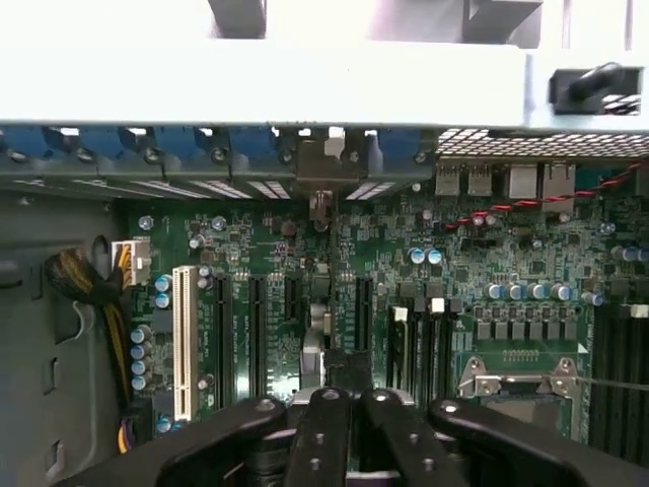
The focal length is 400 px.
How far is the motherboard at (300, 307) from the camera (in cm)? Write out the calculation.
Actual size ≈ 27.5 cm
Edge pixels: (132, 304), (595, 313)
Size in pixels = √((595 − 132)² + (313 − 304)²) = 463 px
Distance from the camera = focal length × actual size ÷ size in pixels = 400 × 27.5 ÷ 463 = 23.8 cm
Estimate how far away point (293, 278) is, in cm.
22.9
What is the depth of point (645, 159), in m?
0.201
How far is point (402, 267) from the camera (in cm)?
23.3
